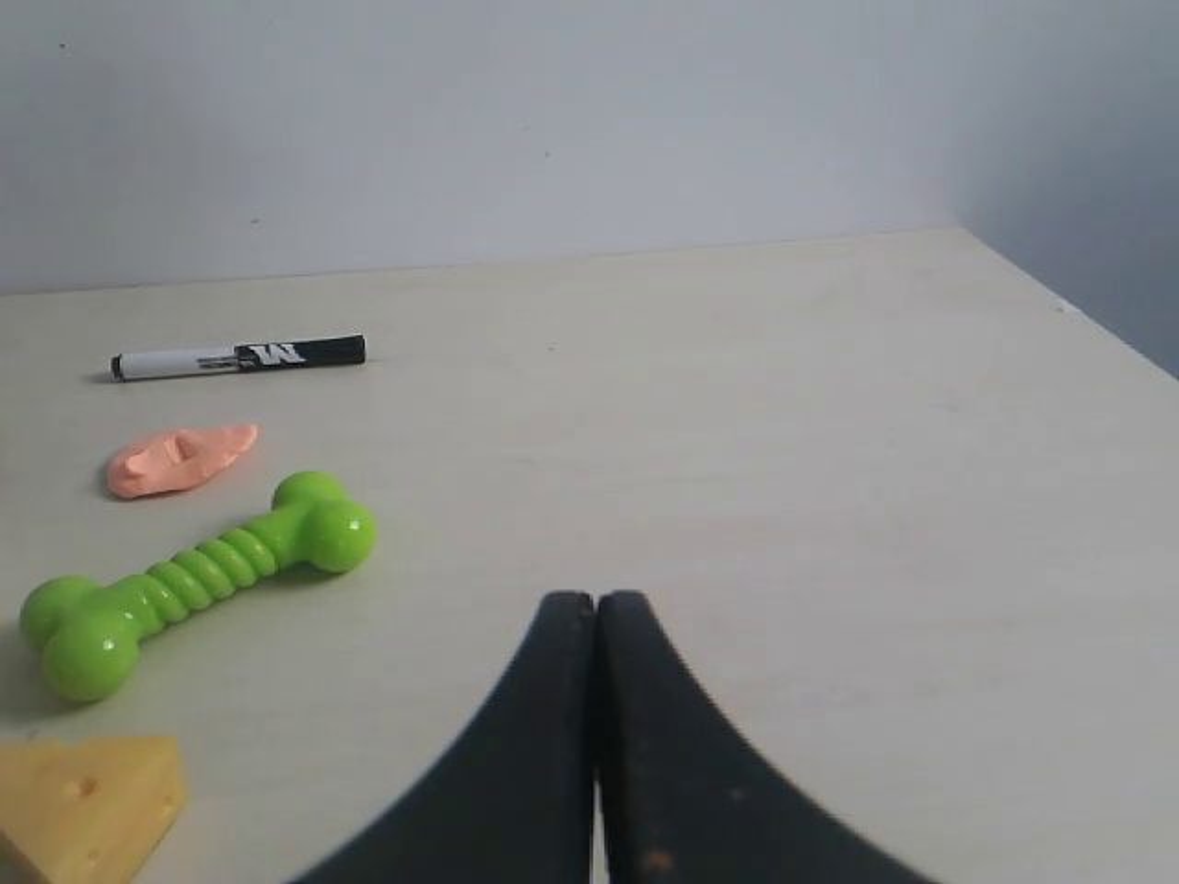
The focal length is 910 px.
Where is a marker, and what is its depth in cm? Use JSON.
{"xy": [242, 356], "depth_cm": 55.1}
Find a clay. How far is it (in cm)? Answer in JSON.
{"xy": [181, 459], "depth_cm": 46.5}
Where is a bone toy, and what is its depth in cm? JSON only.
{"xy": [205, 581], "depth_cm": 37.1}
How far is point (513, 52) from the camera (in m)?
0.62
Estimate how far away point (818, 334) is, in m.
0.59
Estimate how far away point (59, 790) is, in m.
0.27
